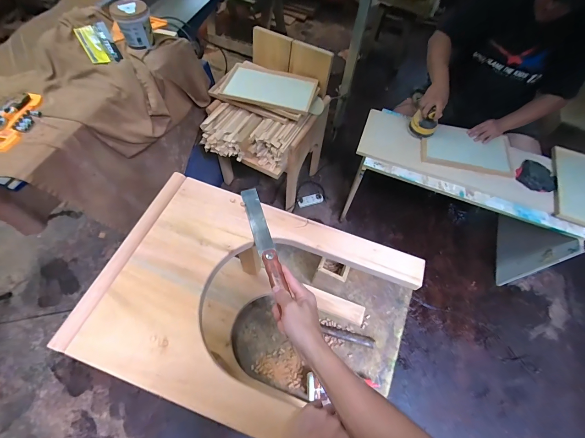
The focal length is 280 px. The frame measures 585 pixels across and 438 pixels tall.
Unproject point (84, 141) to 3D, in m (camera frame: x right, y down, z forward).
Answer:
(-0.707, -0.264, 0.974)

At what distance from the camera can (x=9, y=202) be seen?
106.9cm

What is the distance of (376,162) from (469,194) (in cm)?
43.6

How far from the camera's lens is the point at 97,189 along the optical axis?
1079 mm

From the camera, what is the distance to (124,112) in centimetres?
107.7

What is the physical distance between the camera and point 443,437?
1.32 meters

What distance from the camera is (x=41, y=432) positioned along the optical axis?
1.22 meters

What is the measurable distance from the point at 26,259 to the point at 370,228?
1.95 metres

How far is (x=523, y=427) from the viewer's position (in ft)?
4.32

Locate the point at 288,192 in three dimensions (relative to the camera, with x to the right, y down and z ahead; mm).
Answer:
(-24, -148, 1596)

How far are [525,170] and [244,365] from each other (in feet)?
4.80

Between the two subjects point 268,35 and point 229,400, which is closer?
point 229,400

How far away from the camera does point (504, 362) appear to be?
1.40 meters

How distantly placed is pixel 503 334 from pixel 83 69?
2.21 m

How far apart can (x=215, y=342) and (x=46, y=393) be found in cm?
103.8

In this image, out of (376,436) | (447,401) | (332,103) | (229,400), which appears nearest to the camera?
(376,436)

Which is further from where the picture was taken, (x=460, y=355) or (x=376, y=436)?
(x=460, y=355)

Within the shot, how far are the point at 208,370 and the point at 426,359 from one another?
1345 millimetres

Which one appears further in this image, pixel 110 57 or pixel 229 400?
pixel 110 57

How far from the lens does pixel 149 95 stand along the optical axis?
111.6 centimetres

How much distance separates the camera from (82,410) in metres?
1.26

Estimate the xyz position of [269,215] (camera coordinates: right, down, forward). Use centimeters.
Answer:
(-4.8, -0.6, 58.7)

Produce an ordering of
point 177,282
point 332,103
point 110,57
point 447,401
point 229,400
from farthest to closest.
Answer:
point 332,103 → point 447,401 → point 110,57 → point 177,282 → point 229,400
